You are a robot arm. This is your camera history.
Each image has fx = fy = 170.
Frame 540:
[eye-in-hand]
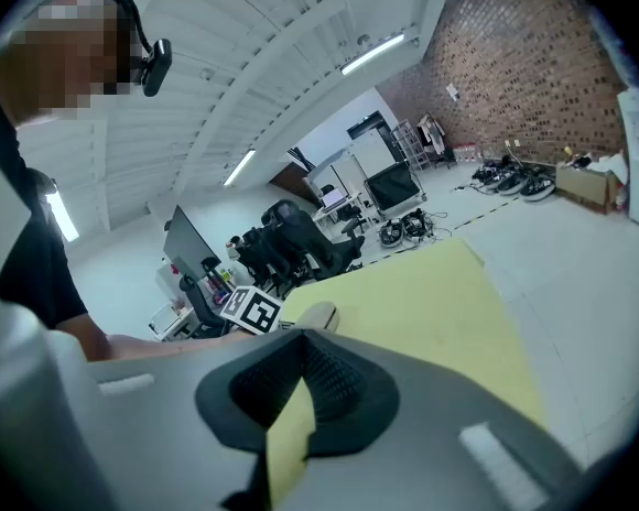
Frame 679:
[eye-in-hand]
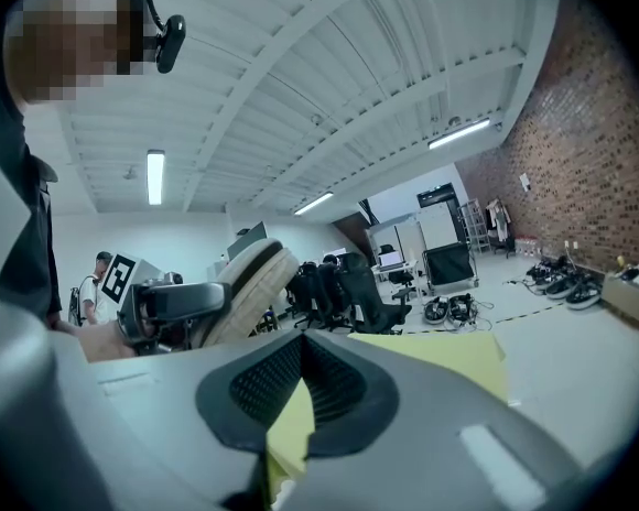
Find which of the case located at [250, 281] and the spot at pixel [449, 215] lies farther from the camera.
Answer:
the spot at pixel [449, 215]
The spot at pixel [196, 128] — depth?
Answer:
roughly 1.31 m
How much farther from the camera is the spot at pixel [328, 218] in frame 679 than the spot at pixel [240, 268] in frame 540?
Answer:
1.71 m
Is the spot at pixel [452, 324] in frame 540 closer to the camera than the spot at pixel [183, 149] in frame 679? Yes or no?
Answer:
yes
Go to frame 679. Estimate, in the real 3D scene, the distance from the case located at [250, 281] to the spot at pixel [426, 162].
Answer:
roughly 4.33 m
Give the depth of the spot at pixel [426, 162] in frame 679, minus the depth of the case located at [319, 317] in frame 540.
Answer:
2.70 m
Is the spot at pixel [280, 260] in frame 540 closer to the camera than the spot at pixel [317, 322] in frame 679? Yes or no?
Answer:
yes
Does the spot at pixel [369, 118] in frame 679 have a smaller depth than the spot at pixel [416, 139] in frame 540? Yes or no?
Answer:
yes
